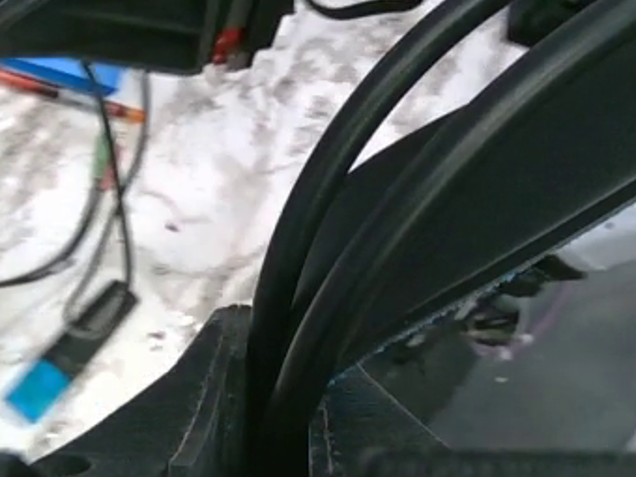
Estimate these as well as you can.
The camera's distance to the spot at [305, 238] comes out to 109 mm.
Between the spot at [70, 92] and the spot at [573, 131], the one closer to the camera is the spot at [573, 131].
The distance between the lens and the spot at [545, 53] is 96 mm.
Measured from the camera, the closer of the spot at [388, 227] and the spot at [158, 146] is the spot at [388, 227].
